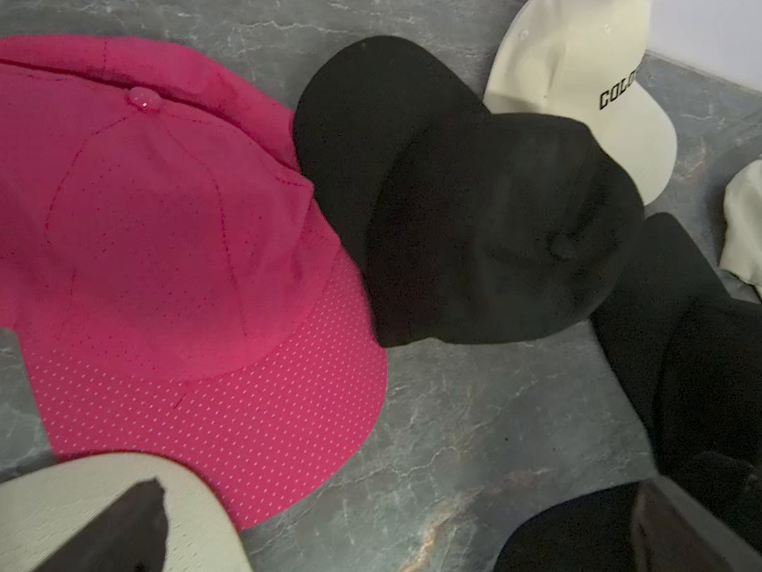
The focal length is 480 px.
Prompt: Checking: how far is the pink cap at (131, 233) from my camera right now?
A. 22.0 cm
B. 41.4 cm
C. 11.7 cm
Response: A.

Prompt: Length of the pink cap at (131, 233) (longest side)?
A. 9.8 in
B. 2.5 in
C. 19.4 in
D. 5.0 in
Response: A.

